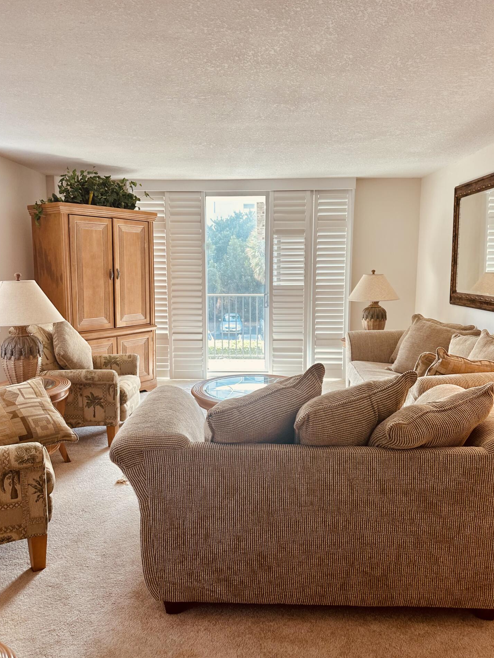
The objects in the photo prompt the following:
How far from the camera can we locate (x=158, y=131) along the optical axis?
345cm

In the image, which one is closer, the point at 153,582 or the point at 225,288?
the point at 153,582

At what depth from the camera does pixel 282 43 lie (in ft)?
6.81

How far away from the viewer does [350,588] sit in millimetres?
1726

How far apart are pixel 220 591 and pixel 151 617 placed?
0.29 metres

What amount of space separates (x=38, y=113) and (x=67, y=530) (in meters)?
2.50

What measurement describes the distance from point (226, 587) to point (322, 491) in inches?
19.6

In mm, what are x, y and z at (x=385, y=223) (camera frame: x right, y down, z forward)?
(1584, -1215, 5511)

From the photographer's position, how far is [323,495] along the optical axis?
170 centimetres

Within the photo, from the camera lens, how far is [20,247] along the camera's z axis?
4672mm

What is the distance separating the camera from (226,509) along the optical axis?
67.4 inches

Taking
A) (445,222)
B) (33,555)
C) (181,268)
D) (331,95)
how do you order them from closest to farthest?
(33,555), (331,95), (445,222), (181,268)

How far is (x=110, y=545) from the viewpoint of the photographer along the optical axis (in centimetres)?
229

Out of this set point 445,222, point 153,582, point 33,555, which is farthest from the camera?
point 445,222

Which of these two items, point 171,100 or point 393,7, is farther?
point 171,100

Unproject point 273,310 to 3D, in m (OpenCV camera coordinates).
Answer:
(0.32, -0.22, 5.68)

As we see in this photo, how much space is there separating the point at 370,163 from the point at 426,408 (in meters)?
3.44

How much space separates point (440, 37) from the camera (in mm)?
2026

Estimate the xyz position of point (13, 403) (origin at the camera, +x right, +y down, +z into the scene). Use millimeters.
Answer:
(-1120, 359, 2295)

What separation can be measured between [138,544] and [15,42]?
235 centimetres

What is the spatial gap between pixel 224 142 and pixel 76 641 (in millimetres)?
3328

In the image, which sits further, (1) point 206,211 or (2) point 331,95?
(1) point 206,211

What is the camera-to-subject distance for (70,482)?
118 inches
